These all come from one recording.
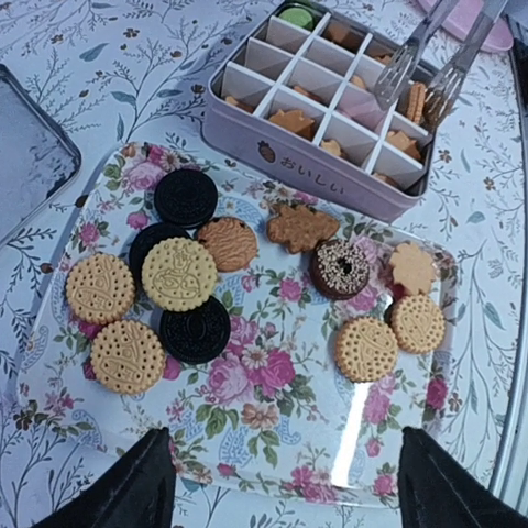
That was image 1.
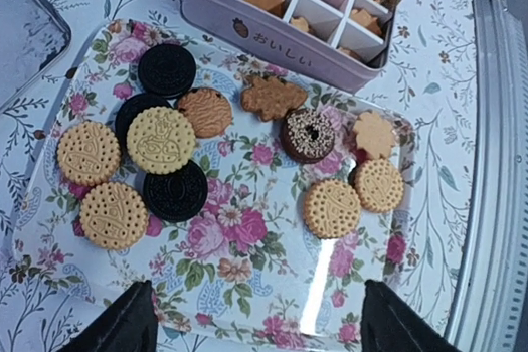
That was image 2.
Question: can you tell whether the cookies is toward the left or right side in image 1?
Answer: Left

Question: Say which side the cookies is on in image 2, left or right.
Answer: Left

